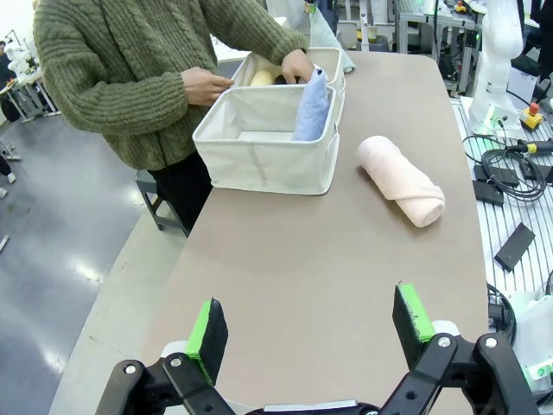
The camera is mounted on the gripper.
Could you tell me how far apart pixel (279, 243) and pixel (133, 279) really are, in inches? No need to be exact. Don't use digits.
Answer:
fifty-four inches
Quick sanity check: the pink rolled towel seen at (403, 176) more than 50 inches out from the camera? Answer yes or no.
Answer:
no
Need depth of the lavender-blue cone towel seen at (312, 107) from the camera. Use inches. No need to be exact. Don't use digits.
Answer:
twenty-four inches
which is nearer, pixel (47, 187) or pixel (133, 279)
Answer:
pixel (133, 279)
